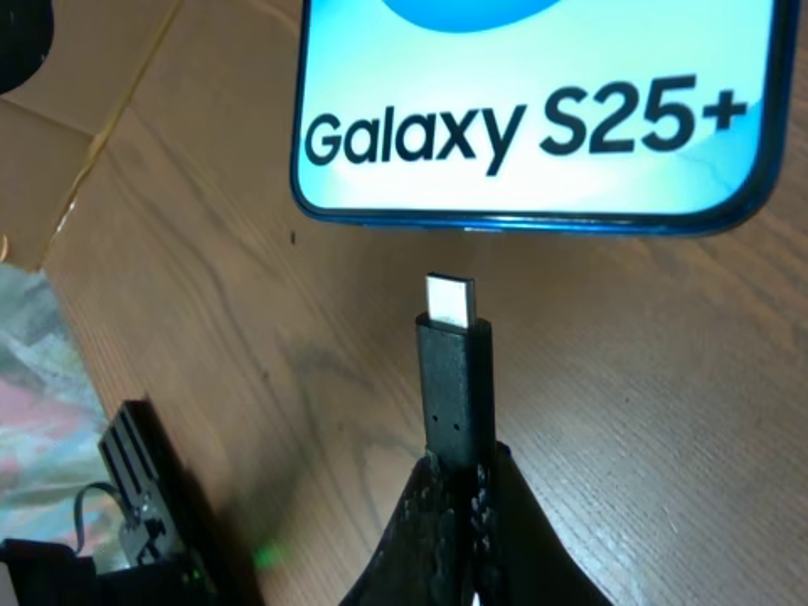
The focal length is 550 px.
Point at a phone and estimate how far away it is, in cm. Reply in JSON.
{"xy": [500, 115], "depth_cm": 7.4}
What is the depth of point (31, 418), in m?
0.901
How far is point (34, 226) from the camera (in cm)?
73.4
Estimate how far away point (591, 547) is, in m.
0.296
